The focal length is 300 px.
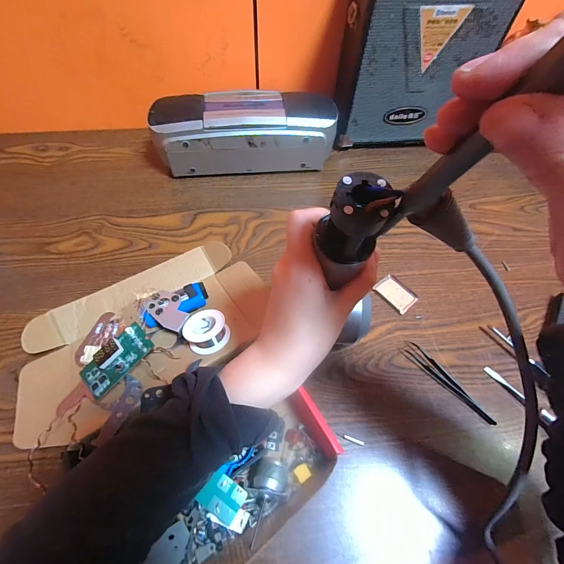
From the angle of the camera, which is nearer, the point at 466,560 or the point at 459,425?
the point at 466,560

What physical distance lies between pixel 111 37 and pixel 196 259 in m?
0.358

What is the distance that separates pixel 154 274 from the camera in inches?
15.16

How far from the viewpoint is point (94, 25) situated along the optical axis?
0.429 m

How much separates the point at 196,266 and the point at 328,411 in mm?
238

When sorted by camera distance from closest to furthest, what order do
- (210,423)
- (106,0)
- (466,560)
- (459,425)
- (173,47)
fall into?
(210,423), (466,560), (459,425), (106,0), (173,47)

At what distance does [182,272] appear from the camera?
391mm

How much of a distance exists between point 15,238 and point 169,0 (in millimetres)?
390

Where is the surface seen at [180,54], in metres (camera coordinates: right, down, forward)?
(-0.159, -0.356, 0.473)

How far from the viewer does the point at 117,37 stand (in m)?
0.444

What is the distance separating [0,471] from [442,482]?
0.420 meters

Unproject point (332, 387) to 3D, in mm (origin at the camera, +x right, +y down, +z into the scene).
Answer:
(56, 115, 331)

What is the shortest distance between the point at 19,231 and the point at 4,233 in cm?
1.8

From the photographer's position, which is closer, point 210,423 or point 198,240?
point 210,423

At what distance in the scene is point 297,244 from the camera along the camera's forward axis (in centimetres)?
18.6

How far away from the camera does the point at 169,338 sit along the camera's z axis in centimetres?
32.8

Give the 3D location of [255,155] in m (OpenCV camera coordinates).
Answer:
(-0.042, -0.196, 0.469)

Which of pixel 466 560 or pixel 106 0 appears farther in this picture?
pixel 106 0

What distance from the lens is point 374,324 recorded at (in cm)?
37.2

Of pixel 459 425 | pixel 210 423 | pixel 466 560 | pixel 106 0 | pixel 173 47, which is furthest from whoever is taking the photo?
pixel 173 47

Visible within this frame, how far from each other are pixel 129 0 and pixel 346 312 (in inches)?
20.24

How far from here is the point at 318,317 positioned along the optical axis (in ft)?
0.663

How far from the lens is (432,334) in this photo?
36.6 centimetres
